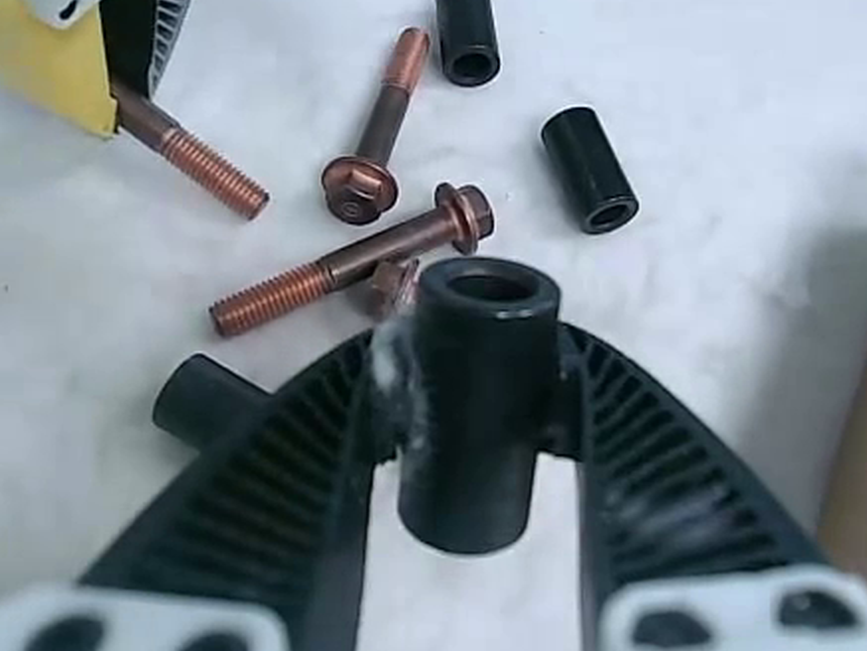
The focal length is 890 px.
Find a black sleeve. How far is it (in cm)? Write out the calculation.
Position in the image: (471, 417)
Endpoints: (377, 401), (549, 409)
Span in pixels = √((549 - 377)² + (409 - 401)²) = 172 px
Actual span ≈ 2.3 cm
Distance from the camera = focal length × actual span / span in pixels = 890 × 2.3 / 172 = 11.9 cm
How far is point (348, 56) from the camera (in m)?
0.288
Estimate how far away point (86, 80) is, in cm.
20.8
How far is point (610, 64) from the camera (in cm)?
31.0
